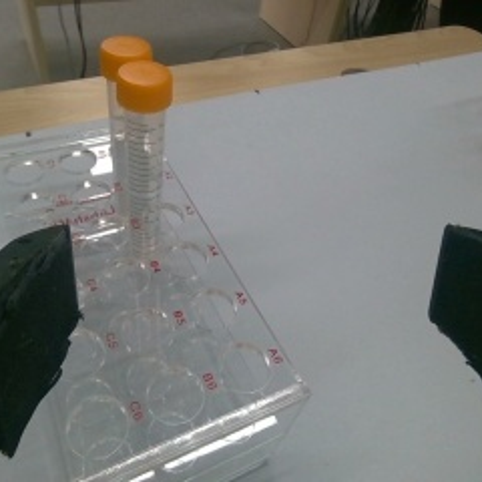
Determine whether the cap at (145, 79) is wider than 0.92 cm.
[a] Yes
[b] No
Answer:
a
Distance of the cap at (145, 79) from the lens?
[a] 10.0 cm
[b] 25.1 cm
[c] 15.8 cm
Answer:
c
